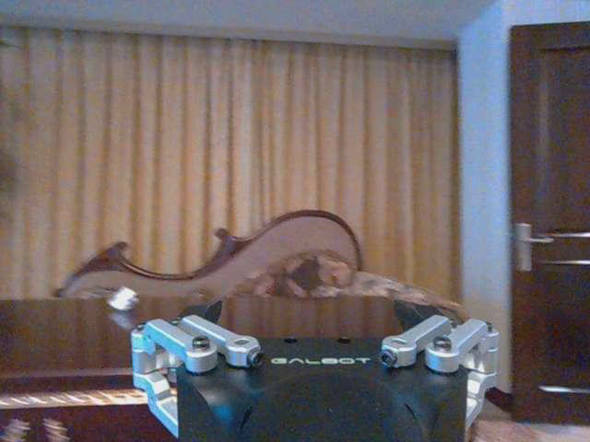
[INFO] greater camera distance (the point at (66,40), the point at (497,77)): point at (66,40)
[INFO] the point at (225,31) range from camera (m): 2.46
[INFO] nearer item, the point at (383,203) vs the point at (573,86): point at (573,86)
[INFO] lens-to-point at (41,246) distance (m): 2.47
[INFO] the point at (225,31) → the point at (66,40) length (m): 1.11
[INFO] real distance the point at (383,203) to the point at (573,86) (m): 1.28
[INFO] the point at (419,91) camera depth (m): 2.76
